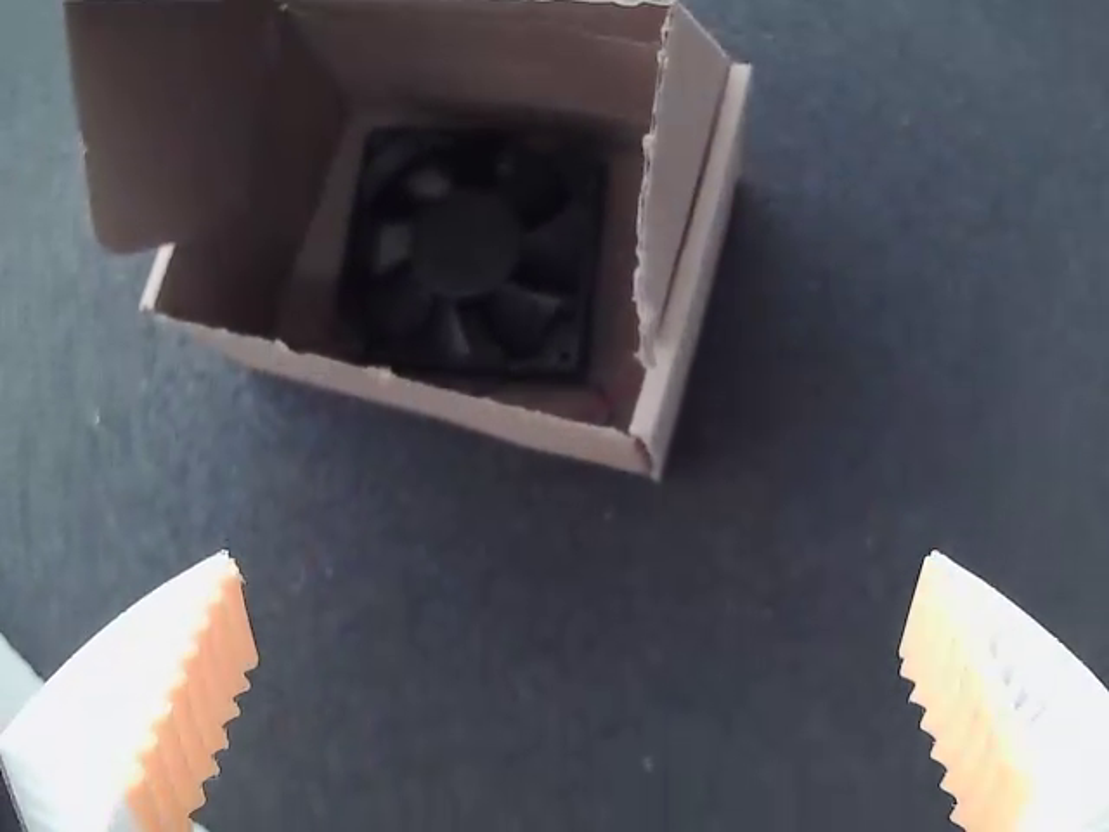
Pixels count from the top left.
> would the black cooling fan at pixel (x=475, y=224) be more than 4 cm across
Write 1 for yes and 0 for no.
1
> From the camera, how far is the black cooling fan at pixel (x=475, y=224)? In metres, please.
Around 0.340 m.
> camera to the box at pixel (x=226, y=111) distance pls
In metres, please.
0.289 m, roughly.
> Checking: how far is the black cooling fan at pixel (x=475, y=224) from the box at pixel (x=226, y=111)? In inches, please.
Just about 4.1 in.
